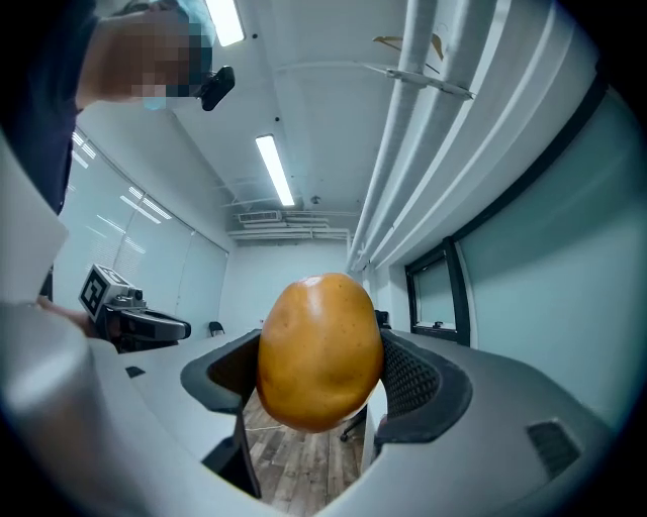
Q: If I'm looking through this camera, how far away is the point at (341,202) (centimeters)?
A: 322.9 centimeters.
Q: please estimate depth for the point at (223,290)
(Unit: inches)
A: 124.9 inches.
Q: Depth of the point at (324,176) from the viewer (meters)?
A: 2.613 meters.
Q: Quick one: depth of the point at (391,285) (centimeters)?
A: 210.7 centimeters.
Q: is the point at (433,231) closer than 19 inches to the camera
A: No.
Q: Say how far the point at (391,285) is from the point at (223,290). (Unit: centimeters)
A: 350.3 centimeters.
